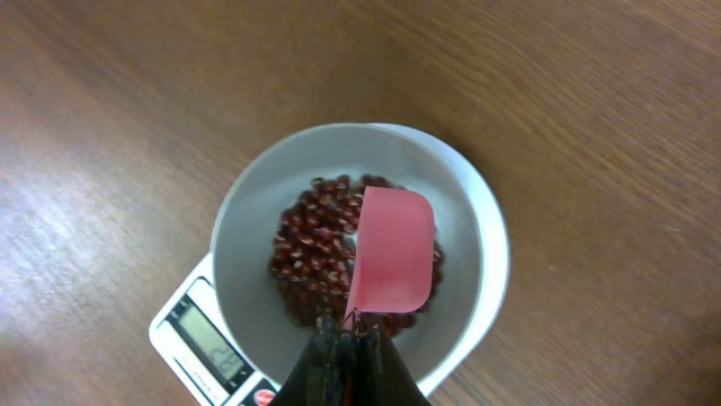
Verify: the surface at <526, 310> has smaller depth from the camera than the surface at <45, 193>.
Yes.
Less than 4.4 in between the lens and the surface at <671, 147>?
No.
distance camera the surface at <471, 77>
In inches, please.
Approximately 9.7 in.
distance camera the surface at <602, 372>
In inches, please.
Approximately 8.3 in.
